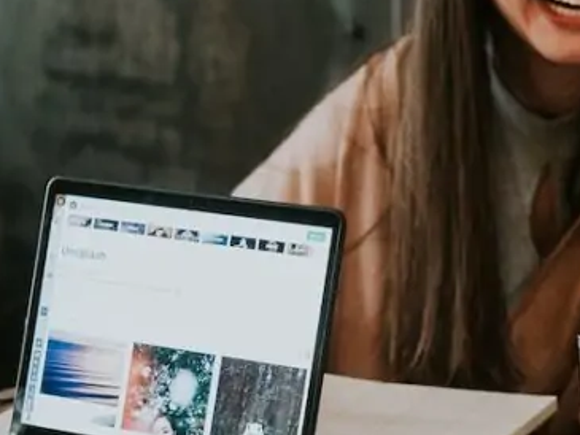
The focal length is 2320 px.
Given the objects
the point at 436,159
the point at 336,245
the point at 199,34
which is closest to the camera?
the point at 336,245

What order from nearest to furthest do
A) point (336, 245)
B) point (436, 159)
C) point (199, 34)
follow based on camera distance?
1. point (336, 245)
2. point (436, 159)
3. point (199, 34)

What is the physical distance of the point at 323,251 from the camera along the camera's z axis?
1.75 metres

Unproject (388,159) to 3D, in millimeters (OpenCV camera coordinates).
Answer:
(106, -63, 2505)

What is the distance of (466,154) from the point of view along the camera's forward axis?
2.40 metres

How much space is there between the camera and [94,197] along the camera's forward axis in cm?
186

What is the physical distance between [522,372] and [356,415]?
1.50 feet

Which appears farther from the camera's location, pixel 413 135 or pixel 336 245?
pixel 413 135

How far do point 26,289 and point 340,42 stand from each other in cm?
73

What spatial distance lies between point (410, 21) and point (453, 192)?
37 cm

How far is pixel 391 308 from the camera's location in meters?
2.42

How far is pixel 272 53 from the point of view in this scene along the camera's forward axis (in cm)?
309

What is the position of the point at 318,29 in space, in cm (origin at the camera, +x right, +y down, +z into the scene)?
(4, -25, 303)

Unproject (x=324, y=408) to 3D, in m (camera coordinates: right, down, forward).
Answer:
(0.03, 0.16, 2.00)

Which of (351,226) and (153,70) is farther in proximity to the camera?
(153,70)

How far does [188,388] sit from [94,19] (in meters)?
1.58

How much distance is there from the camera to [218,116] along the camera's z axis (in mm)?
3186

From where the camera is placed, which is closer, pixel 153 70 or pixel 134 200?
pixel 134 200

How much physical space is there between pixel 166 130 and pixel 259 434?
1.53 m

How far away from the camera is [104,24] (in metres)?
3.30

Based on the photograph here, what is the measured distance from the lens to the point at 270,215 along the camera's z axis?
177 centimetres

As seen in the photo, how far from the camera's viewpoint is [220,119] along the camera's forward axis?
10.4ft

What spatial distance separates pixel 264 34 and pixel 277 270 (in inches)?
53.4
